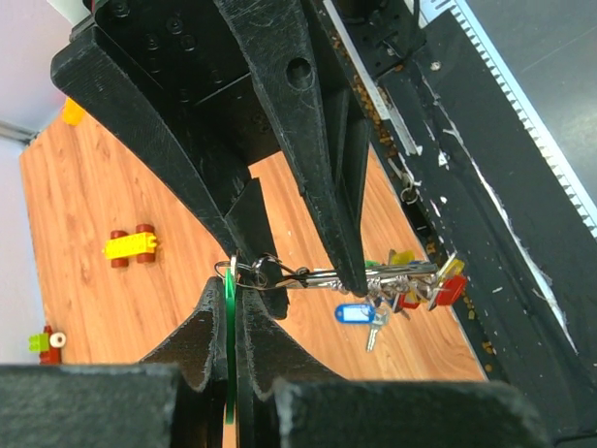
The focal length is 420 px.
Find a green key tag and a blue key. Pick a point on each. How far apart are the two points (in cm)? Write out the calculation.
Green key tag: pixel (230, 324), depth ~ 10.2 cm
Blue key: pixel (356, 314), depth ~ 48.0 cm
Offset across the image ~ 15.5 cm
Depth offset = 48.0 - 10.2 = 37.8 cm
Total distance = sqrt(offset across the image**2 + depth offset**2) = sqrt(15.5**2 + 37.8**2) = 40.9 cm
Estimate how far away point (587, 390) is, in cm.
36.2
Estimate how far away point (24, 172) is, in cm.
94.9
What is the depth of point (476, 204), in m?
0.43
